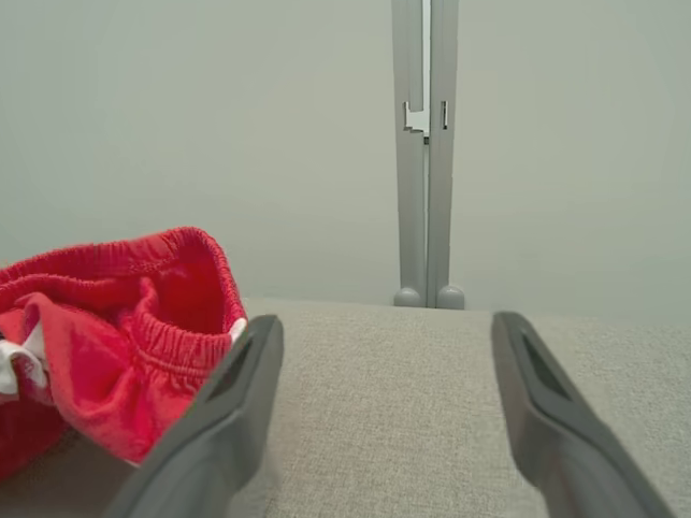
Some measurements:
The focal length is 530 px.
Find the depth of point <86, 213>. Roughly is fine.
About 0.81 m
How far from the camera would you say point <23, 160> is? Roughly is fine.
About 0.80 m
I'd like the distance from the camera to point <261, 370>. Roughly is fine.
About 0.09 m
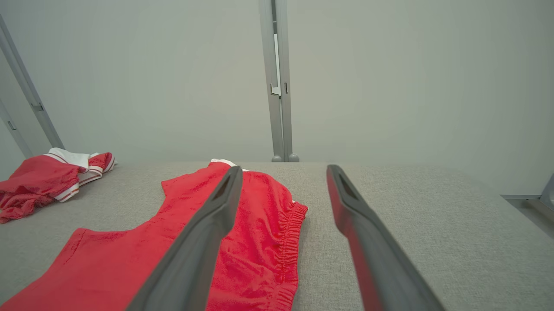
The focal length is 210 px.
Find the depth of point <272, 22>. Roughly is fine.
About 0.60 m
How far from the camera would you say point <406, 221> is? Roughly is fine.
About 0.29 m
I'd like the distance from the camera to point <63, 56>. Roughly is fine.
About 0.71 m
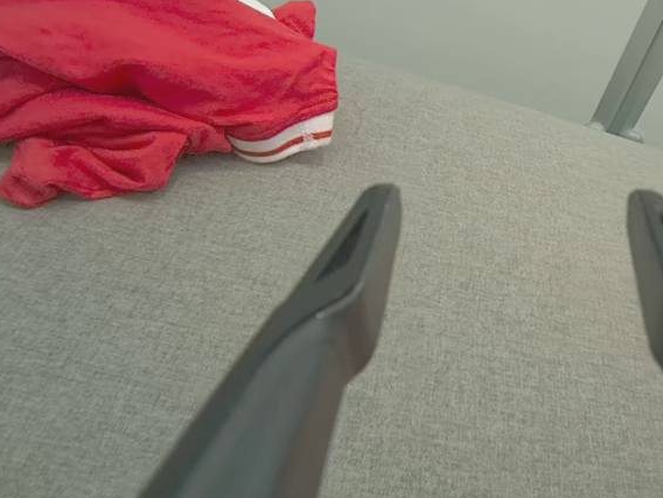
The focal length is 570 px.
Find the depth of point <367, 400>. Roughly is fine.
About 0.22 m
How far from the camera would you say point <140, 468> is? Roughly is fine.
About 0.20 m
I'd like the distance from the camera to point <622, 371>. Roughly is fine.
About 0.24 m
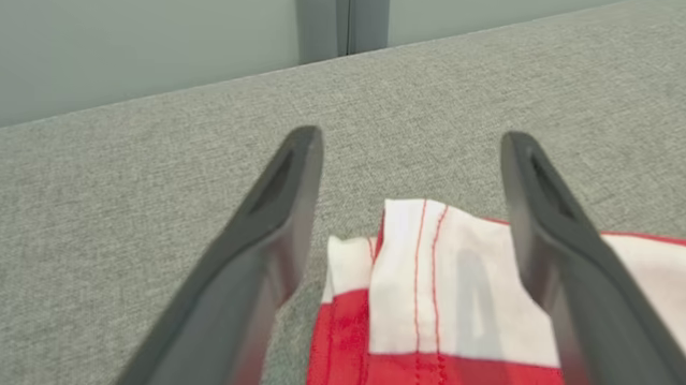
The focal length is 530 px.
Find the depth of point <96, 263>. Roughly is fine.
About 0.15 m
How far from the camera would you say point <111, 245> is? Roughly is fine.
About 0.16 m
I'd like the distance from the camera to point <30, 58>. Roughly is fine.
About 0.42 m
